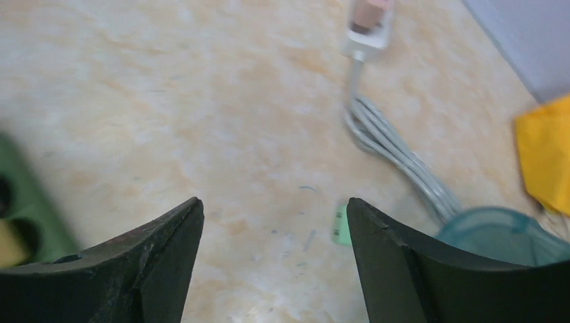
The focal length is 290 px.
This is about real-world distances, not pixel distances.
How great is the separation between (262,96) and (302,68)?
2.38 inches

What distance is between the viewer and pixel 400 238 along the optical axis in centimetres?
9.0

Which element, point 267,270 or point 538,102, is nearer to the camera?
point 267,270

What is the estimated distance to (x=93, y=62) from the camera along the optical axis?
0.997 feet

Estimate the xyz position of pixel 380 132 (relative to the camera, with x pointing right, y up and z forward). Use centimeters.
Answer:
(10.2, 3.4, 31.2)

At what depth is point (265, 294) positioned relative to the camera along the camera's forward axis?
29.1 cm

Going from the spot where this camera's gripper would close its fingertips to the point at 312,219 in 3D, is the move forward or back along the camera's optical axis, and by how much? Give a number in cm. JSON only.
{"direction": "forward", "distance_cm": 16.4}

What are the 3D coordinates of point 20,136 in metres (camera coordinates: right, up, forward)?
(-0.257, 0.026, 0.279)

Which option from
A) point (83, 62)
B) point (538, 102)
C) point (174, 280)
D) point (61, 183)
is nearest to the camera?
point (174, 280)

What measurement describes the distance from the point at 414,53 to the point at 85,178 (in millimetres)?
410

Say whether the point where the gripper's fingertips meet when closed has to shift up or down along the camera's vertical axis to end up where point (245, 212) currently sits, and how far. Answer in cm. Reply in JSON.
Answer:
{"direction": "down", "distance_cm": 3.0}

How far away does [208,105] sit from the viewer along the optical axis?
0.316 m

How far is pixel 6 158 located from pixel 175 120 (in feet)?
0.484

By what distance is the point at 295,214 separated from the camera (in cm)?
31.1

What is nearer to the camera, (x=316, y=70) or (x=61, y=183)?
(x=61, y=183)

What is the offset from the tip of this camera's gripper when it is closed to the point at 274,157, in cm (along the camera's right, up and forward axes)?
(-0.8, 2.7, 17.0)

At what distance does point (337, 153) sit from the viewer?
1.089ft

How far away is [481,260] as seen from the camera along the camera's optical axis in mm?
69

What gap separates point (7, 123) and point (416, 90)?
1.473 ft

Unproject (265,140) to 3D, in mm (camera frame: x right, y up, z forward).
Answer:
(-22, 25, 320)

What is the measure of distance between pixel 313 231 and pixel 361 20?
23.8 centimetres

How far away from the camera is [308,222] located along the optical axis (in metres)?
0.312

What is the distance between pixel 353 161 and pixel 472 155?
0.162 metres

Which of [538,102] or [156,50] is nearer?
[156,50]

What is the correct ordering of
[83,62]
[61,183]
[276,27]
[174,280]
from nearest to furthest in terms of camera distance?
[174,280] → [61,183] → [83,62] → [276,27]

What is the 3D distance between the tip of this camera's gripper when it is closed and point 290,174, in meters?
0.169

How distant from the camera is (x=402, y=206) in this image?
33.3 centimetres
